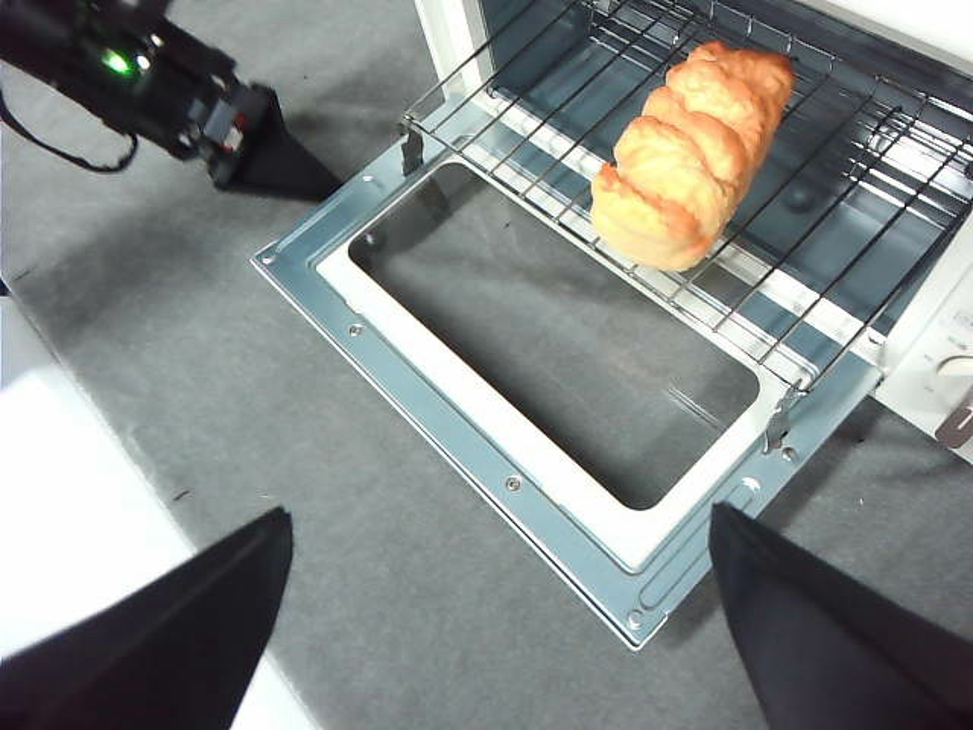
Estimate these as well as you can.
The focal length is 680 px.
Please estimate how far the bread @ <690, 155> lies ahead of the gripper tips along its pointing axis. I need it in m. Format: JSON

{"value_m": 0.181}

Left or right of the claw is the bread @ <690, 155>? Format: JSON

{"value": "right"}

